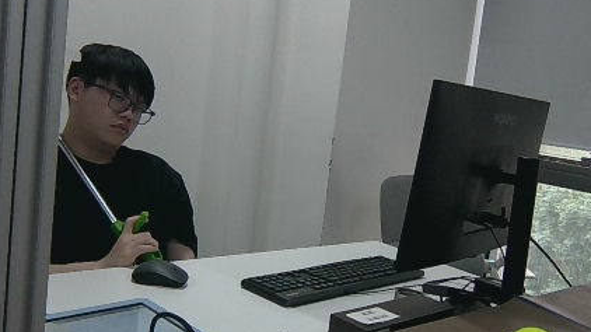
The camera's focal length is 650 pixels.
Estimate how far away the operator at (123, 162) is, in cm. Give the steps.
Actual size ≈ 49.5 cm
Opposite edges: (123, 48), (123, 266)
Size in the image = 266 − 48 = 218 px
Distance from the camera = focal length × actual size / size in the image = 650 × 49.5 / 218 = 147.6 cm
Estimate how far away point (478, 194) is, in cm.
120.9
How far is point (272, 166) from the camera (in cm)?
269.0
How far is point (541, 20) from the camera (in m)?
2.81
